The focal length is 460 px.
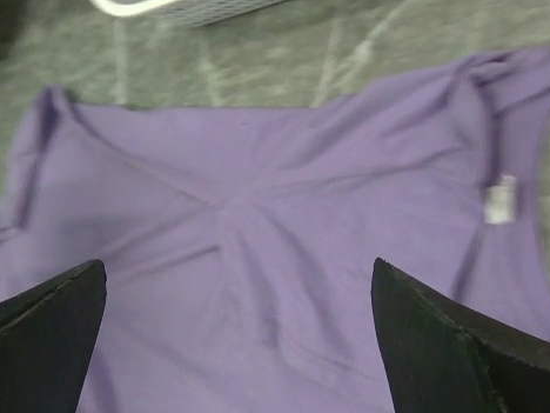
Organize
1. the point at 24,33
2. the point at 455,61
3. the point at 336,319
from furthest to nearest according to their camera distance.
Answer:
the point at 24,33 > the point at 336,319 > the point at 455,61

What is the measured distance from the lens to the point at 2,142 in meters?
0.586

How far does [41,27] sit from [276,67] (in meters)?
0.353

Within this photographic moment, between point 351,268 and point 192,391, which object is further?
point 192,391

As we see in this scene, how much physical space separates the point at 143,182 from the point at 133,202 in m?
0.024

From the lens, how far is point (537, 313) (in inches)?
11.82

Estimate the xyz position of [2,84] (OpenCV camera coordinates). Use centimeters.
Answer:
(-36.3, -16.3, 59.8)

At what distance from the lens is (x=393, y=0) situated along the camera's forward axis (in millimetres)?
365

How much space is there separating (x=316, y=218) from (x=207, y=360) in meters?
0.162

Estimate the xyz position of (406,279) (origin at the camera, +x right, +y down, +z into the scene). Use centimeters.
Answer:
(3.4, 1.9, 12.2)

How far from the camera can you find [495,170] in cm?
31.9

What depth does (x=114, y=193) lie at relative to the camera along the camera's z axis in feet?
1.586

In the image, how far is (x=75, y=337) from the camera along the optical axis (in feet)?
0.396

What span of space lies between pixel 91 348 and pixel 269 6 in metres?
0.363

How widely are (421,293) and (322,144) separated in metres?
0.273

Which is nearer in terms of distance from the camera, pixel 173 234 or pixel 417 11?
pixel 417 11

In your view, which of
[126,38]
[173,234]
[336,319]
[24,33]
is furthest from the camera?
[24,33]

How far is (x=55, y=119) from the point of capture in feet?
1.747

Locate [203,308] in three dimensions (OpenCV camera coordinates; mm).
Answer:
(-65, 93, 415)

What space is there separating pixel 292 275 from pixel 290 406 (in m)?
0.104

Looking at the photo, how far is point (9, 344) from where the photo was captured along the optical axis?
8.8 centimetres

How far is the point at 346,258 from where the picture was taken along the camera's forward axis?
1.188ft
